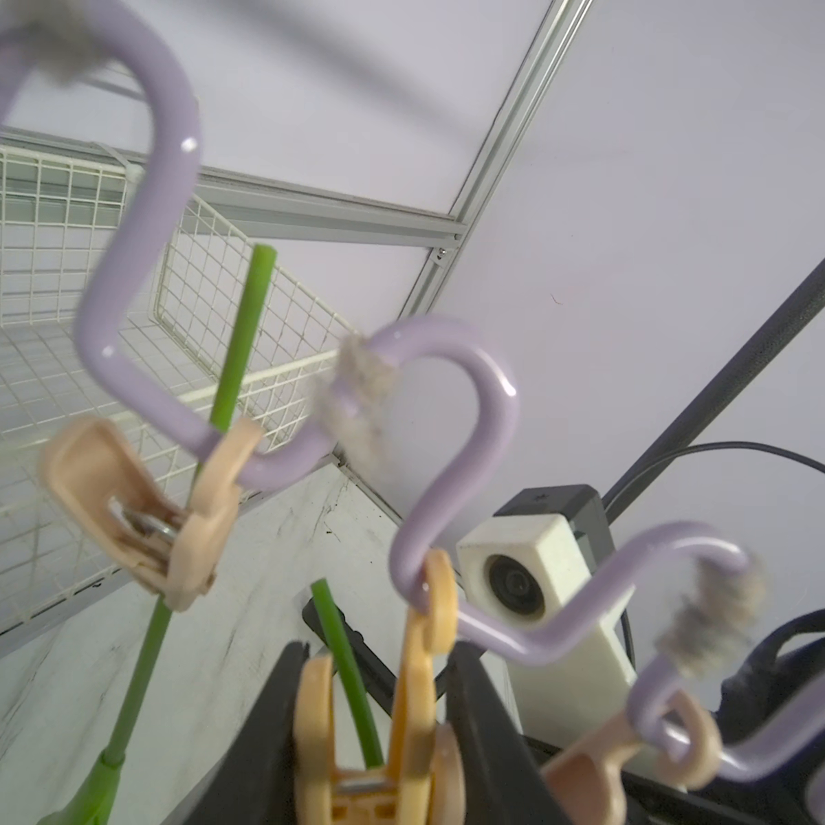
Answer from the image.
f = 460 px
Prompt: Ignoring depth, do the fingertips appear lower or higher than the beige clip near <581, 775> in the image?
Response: higher

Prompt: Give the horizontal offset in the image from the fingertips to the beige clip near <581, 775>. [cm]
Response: 4.7 centimetres to the right

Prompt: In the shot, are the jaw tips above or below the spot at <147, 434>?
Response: below

